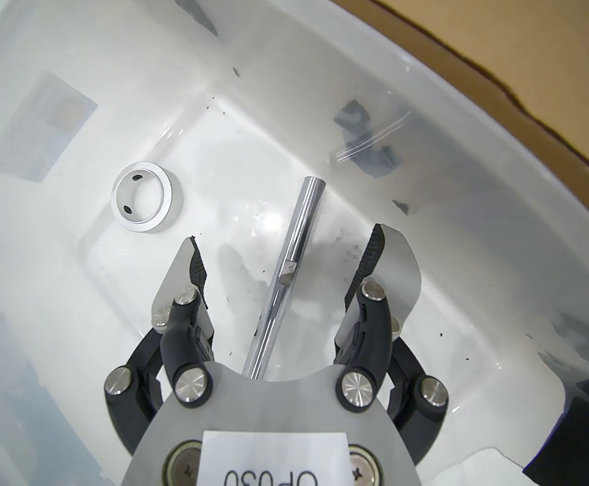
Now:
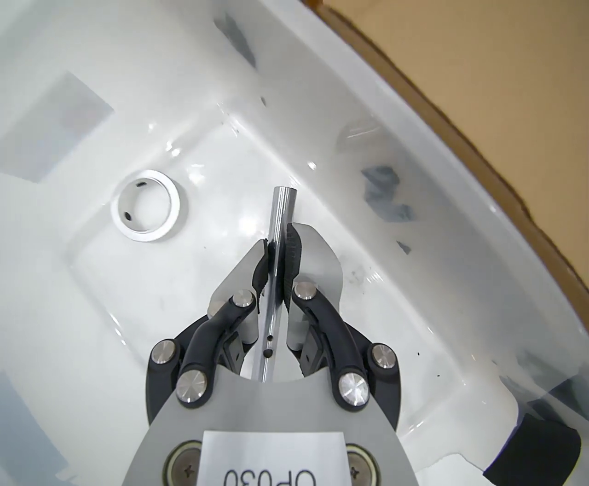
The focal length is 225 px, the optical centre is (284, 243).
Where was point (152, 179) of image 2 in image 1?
[145, 171]
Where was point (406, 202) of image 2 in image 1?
[385, 144]
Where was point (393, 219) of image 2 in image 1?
[383, 172]
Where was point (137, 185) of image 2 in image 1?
[133, 178]
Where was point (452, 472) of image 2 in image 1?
[490, 469]
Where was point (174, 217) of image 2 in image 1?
[167, 205]
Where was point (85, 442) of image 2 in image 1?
[106, 433]
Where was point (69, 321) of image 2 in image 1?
[85, 315]
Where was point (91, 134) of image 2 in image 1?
[91, 136]
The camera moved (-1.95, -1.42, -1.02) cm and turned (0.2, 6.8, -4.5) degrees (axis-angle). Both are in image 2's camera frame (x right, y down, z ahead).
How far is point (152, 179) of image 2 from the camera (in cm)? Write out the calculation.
Match in image 1: (145, 171)
Lens distortion: small
Corrected for the turn = (145, 171) rotated by (-0.2, -6.8, 4.5) degrees = (112, 153)
Parallax in x = 112 − 152 = -40 px
Pixels from centre = 112 − 284 = -172 px
Depth = (focal length × move right − pixels from centre × move ahead) ÷ parallax = (225 × (-1.95) − (-172) × (-1.02)) ÷ (-40) = (-438.75 − 175.44) ÷ (-40) = -614.19 ÷ (-40) = 15.4 cm
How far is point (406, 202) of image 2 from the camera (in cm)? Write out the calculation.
Match in image 1: (385, 144)
Lens distortion: small
Corrected for the turn = (385, 144) rotated by (-0.2, -6.8, 4.5) degrees = (361, 156)
Parallax in y = 156 − 202 = -46 px
Pixels from centre = 156 − 243 = -87 px
Depth = (focal length × move down − pixels from centre × move ahead) ÷ parallax = (225 × (-1.42) − (-87) × (-1.02)) ÷ (-46) = (-319.5 − 88.74) ÷ (-46) = -408.24 ÷ (-46) = 8.9 cm
